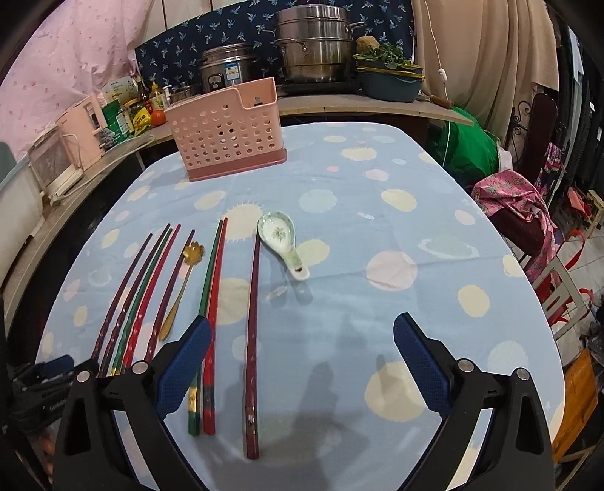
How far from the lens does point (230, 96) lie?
277 mm

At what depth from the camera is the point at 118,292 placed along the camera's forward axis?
0.22m

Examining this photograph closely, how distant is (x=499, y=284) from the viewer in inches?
6.83

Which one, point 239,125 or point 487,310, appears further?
point 239,125

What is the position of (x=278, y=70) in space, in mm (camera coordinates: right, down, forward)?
(-126, -930, 911)

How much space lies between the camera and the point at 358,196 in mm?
283

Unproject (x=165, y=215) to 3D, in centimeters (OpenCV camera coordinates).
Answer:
(-21.5, -6.0, 31.7)

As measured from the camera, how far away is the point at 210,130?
0.32m

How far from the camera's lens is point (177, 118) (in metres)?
0.29

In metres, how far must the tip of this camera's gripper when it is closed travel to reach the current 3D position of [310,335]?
0.05

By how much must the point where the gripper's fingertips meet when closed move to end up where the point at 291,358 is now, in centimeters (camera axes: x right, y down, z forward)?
(-1.0, 4.2, 3.3)

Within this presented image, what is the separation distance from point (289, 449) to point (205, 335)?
0.10 meters

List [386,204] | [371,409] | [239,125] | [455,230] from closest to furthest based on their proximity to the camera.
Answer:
[371,409]
[455,230]
[386,204]
[239,125]

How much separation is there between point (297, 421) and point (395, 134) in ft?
1.78

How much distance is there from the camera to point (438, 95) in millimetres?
773

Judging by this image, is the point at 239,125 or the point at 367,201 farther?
the point at 239,125

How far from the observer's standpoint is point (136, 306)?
8.09 inches

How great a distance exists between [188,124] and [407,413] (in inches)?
17.67

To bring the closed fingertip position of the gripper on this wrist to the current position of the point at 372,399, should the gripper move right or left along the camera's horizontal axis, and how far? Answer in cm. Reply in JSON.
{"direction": "right", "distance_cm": 4.6}

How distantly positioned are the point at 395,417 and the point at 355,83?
905 millimetres

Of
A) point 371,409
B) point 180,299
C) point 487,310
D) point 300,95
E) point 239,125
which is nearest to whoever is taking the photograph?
point 371,409

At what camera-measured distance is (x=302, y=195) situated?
0.30 meters

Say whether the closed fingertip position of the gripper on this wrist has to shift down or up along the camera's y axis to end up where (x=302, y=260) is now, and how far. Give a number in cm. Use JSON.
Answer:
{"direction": "up", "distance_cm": 3.0}

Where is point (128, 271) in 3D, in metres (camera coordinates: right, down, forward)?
(-0.230, 0.024, 0.244)

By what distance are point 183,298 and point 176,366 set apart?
156 mm

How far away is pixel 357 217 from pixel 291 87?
2.256 ft

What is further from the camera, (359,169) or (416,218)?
(359,169)
